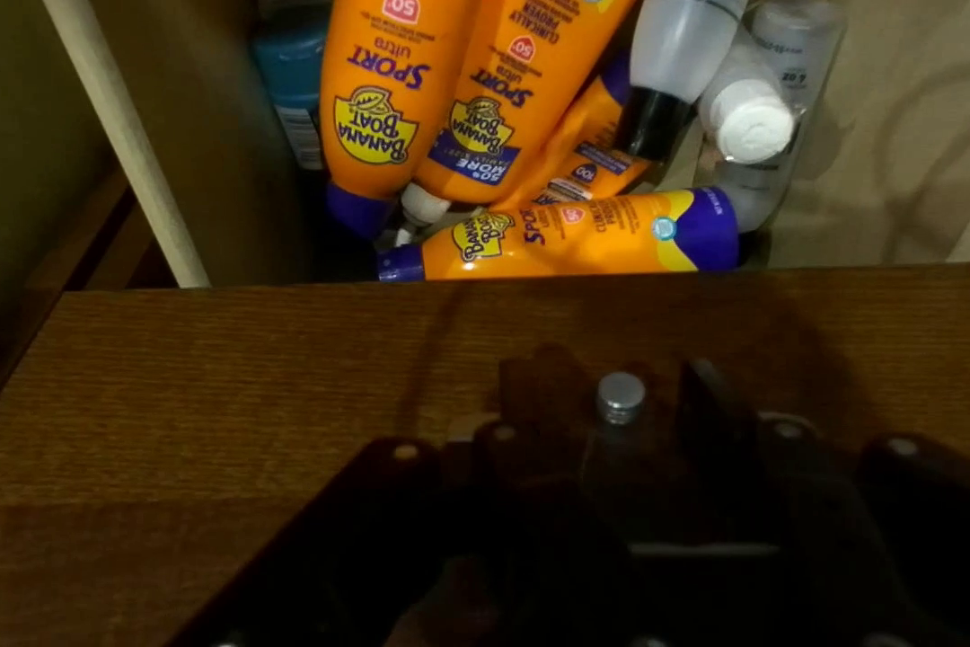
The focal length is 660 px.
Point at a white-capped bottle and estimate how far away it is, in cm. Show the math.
Position in the image: (744, 110)
Opposite edges: (720, 67), (771, 157)
Span in the image = √((771 - 720)² + (157 - 67)²) = 103 px
Real span ≈ 4.3 cm
Distance = focal length × real span / span in the image = 660 × 4.3 / 103 = 27.6 cm
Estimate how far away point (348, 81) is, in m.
0.265
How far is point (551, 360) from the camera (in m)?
0.191
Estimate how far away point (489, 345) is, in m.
0.197
